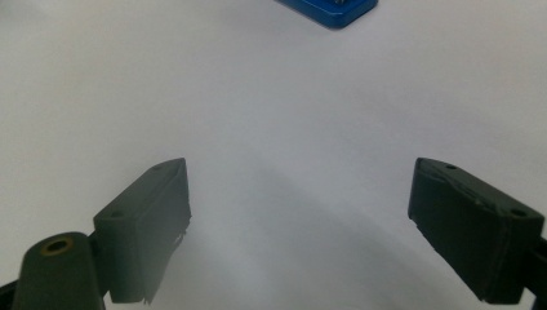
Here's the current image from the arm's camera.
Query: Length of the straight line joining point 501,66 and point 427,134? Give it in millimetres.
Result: 69 mm.
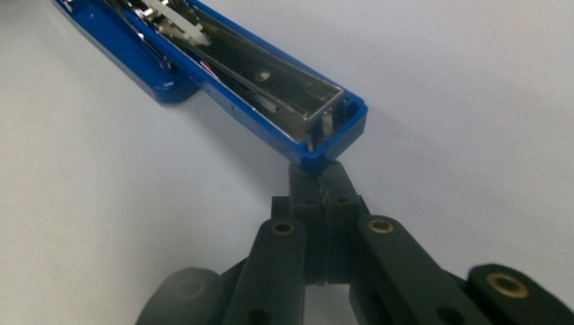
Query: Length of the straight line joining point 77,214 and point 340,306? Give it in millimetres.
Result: 110 mm.
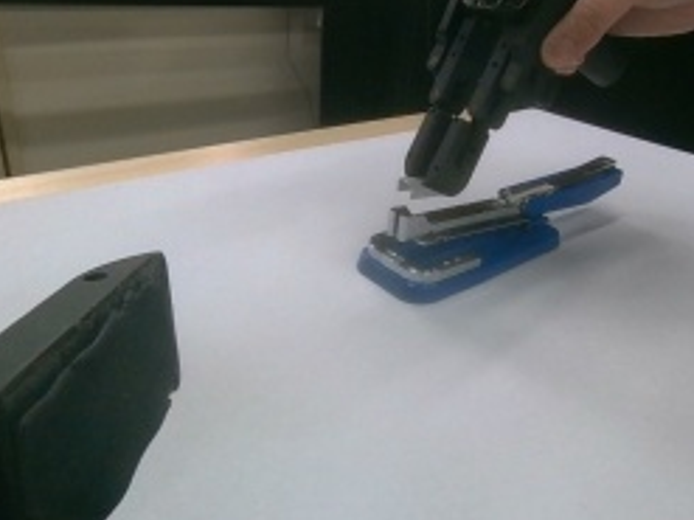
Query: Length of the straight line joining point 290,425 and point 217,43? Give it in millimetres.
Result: 1553 mm.
